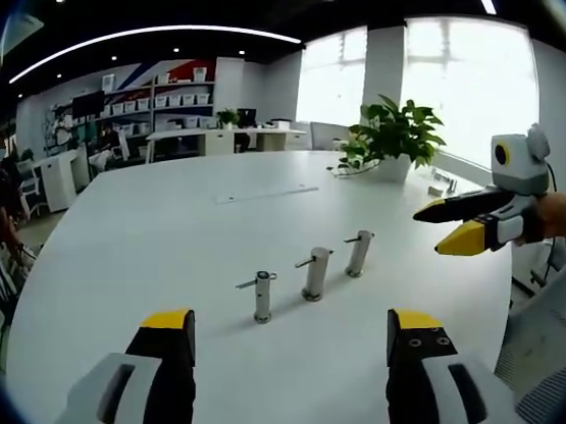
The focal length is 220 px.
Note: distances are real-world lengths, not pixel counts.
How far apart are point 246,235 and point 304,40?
501.6 centimetres

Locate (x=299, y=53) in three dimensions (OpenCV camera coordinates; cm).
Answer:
(35.1, -357.7, 390.0)

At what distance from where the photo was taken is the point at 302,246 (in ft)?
1.128

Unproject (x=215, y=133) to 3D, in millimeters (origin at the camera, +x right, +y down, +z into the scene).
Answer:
(-931, -1096, 2750)

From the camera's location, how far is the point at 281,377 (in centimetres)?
14.7

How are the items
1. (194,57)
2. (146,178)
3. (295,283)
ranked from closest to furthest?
1. (295,283)
2. (146,178)
3. (194,57)

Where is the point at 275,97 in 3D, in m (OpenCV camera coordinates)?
(-0.188, -2.913, 4.936)

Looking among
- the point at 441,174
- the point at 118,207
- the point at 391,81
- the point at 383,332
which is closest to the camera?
the point at 383,332

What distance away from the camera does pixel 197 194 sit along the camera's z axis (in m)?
0.520

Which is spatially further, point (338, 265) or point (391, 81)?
point (391, 81)

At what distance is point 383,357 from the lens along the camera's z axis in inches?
6.36

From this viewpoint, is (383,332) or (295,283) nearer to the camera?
(383,332)

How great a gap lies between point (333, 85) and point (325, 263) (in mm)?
3947

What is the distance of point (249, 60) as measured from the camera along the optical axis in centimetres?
477.8

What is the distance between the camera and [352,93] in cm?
299.7

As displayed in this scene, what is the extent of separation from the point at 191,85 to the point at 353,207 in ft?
17.792

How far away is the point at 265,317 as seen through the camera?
0.202 m

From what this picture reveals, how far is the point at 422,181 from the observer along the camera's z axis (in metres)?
0.910

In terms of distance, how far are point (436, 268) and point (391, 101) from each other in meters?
0.708

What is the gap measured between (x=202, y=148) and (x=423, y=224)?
309.6cm

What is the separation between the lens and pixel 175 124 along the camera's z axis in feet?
14.181

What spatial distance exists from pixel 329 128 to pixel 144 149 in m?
3.634

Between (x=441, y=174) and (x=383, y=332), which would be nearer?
(x=383, y=332)
